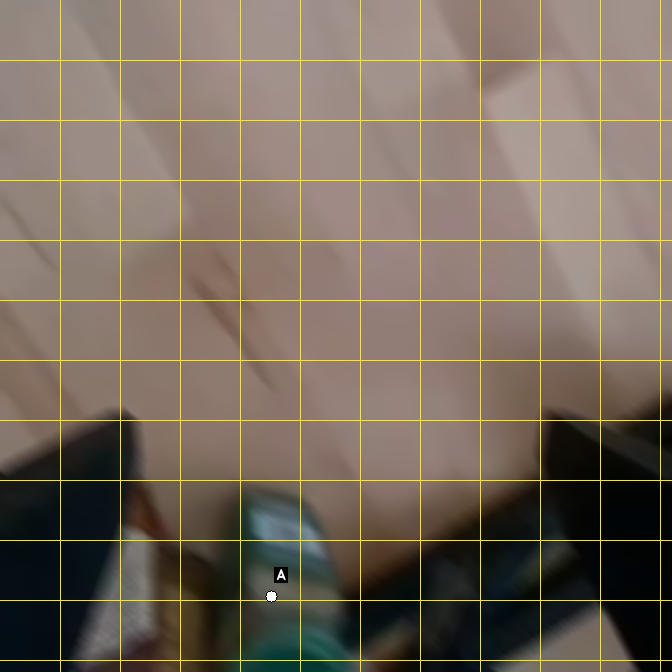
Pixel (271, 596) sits 224 mm from the camera.
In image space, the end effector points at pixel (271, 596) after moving down.
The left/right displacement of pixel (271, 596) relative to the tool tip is 17 mm to the left.
